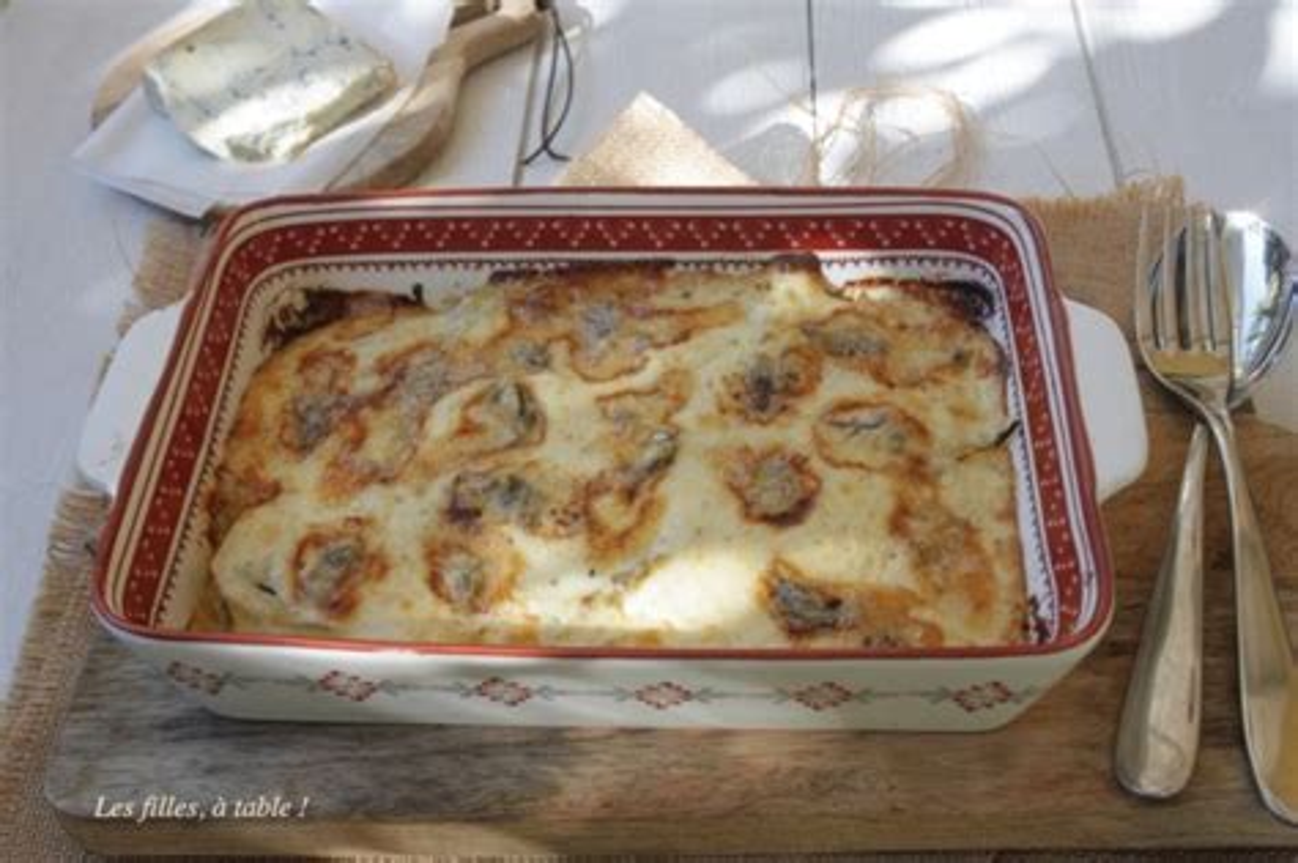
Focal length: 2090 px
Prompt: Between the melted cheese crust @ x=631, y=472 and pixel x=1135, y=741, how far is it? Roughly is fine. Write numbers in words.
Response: one hundred sixty-four millimetres

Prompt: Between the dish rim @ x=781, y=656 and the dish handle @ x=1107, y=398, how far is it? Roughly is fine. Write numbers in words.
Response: one hundred forty-two millimetres

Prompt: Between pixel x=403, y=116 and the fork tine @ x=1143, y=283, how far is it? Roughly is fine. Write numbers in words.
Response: two hundred eighty-seven millimetres

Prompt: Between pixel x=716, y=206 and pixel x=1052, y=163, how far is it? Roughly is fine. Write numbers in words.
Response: two hundred nine millimetres

